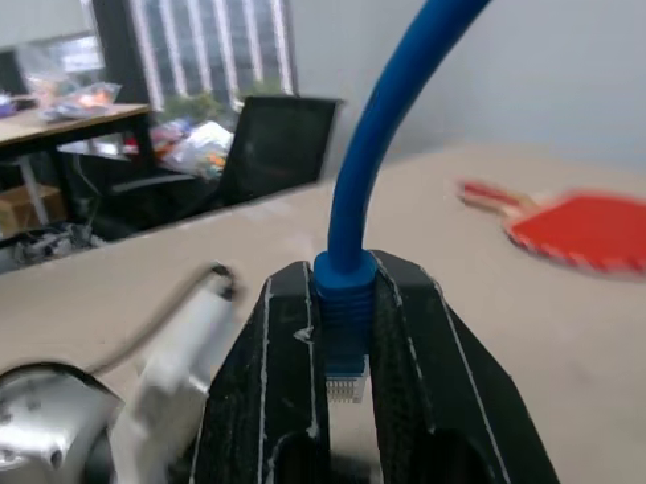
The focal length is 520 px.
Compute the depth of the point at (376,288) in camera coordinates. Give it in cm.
~8.5 cm

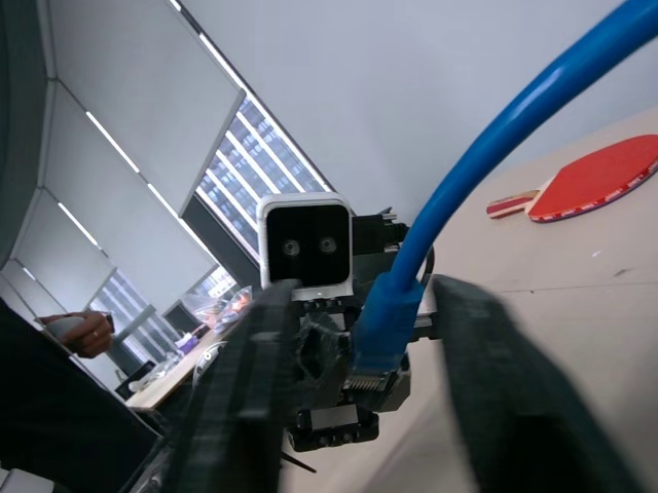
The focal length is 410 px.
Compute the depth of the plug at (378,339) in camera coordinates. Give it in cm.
~9.9 cm

